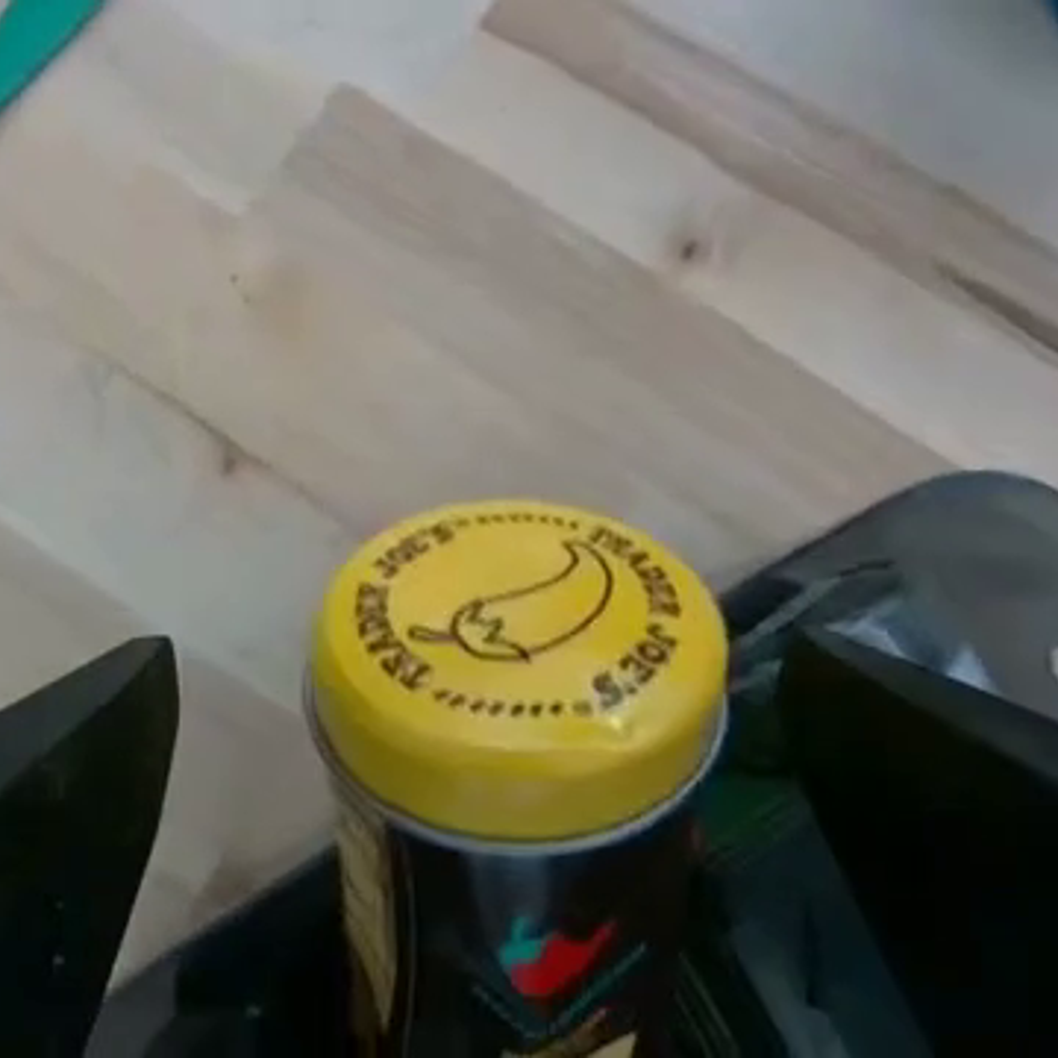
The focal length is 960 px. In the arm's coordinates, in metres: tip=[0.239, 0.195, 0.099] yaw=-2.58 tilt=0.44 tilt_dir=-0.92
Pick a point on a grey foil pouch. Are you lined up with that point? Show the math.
Grey foil pouch: at (1006, 633)
Going straight down, the gripper lands at: (482, 643)
Gap right in the image ~ 0.089 m
Gap up in the image ~ 0.004 m
Image right, in the arm's axes = (cos(yaw), sin(yaw)) = (cos(-2.58), sin(-2.58)) = (-0.846, -0.533)
Image up, in the arm's axes = (-sin(yaw), cos(yaw)) = (0.533, -0.846)
Move = gap right * image right + gap up * image up = 0.089 * (-0.846, -0.533) + 0.004 * (0.533, -0.846) = (-0.073, -0.051) m
Target = tip + move = (0.239, 0.195) + (-0.073, -0.051) = (0.166, 0.144) m
Length of the move = sqrt((-0.073)**2 + (-0.051)**2) = 0.089 m
Lined up (within 0.02 m)? 0.089 >= 0.02, so no
